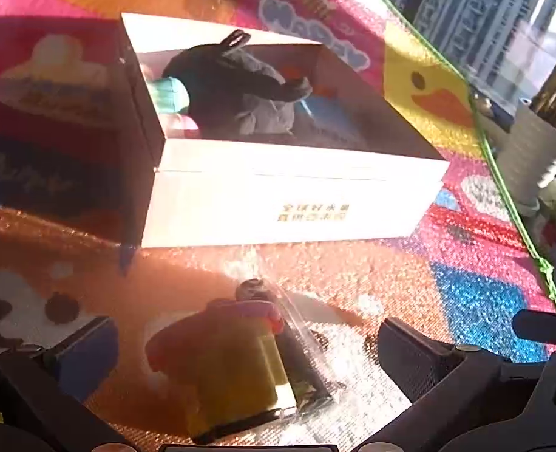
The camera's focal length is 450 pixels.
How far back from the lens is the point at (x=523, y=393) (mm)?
About 85 millimeters

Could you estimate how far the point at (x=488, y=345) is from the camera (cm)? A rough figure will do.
About 27 centimeters

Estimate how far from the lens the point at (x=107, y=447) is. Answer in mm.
About 63 millimeters

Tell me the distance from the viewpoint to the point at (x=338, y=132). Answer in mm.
About 314 millimeters

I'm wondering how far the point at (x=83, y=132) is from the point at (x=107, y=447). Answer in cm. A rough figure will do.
About 28 centimeters

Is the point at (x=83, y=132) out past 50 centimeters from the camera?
No

